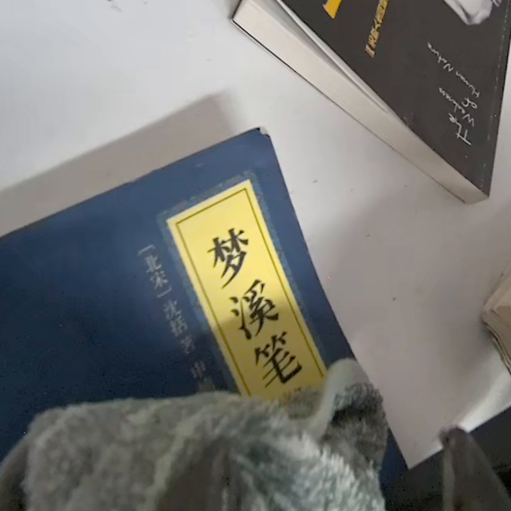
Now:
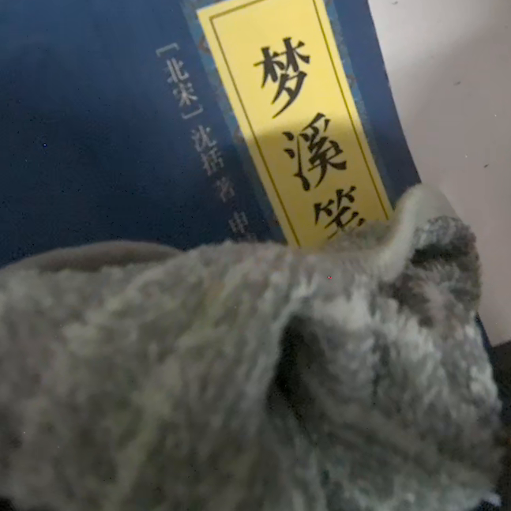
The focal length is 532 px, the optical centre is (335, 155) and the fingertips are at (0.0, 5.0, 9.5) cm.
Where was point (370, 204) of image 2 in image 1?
[298, 345]
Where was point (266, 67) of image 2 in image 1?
[216, 252]
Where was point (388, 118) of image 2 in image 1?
[309, 276]
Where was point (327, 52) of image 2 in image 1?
[261, 235]
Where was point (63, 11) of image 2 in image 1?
[73, 232]
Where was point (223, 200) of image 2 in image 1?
[187, 353]
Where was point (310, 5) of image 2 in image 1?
[247, 204]
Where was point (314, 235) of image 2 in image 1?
[255, 374]
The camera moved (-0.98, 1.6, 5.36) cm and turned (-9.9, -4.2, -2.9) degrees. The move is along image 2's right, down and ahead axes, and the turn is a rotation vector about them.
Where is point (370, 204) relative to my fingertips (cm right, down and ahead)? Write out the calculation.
Match in image 1: (298, 345)
Lens distortion: small, but non-square pixels can throw off triangulation
Depth ≈ 13.1 cm
Right of the camera = (x − centre x) × depth / focal length = (370 − 335) × 13.1 / 532 = 0.9 cm
Down from the camera = (y − centre y) × depth / focal length = (204 − 155) × 13.1 / 532 = 1.2 cm
Offset = (right, down, depth) − fingertips = (0.9, 1.2, 13.1) − (0.0, 5.0, 9.5) = (0.9, -3.8, 3.6) cm
Between the fingers? no
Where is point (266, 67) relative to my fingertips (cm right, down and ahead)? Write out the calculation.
Match in image 1: (216, 252)
Lens distortion: small, but non-square pixels can throw off triangulation
Depth ≈ 11.7 cm
Right of the camera = (x − centre x) × depth / focal length = (266 − 335) × 11.7 / 532 = -1.5 cm
Down from the camera = (y − centre y) × depth / focal length = (67 − 155) × 11.7 / 532 = -1.9 cm
Offset = (right, down, depth) − fingertips = (-1.5, -1.9, 11.7) − (0.0, 5.0, 9.5) = (-1.5, -6.9, 2.2) cm
Between the fingers? no
